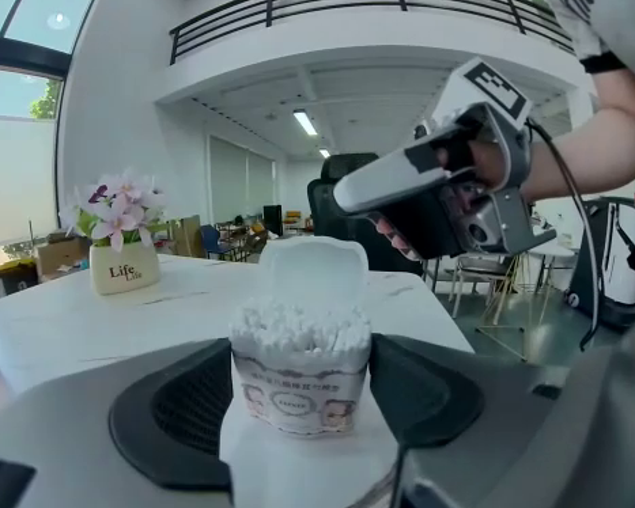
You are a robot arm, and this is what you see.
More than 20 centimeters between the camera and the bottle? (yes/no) I don't see any bottle in this image.
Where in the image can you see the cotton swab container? (298, 370)
